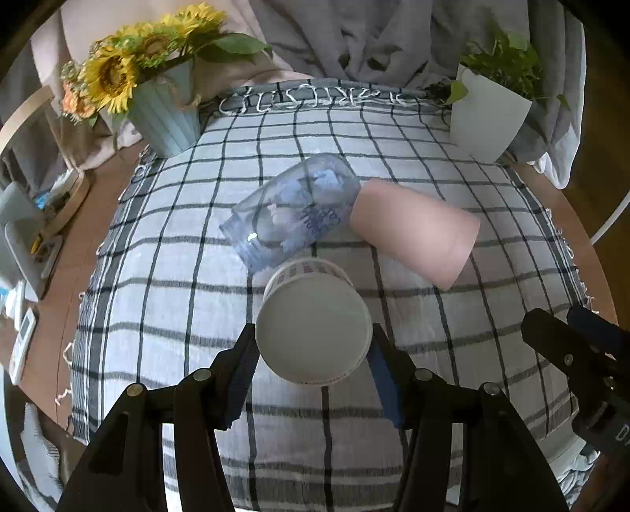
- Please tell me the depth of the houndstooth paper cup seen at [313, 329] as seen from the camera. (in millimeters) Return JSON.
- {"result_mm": 94}
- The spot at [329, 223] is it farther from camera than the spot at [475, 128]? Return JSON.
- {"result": false}
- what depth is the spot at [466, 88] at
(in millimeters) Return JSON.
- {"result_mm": 227}
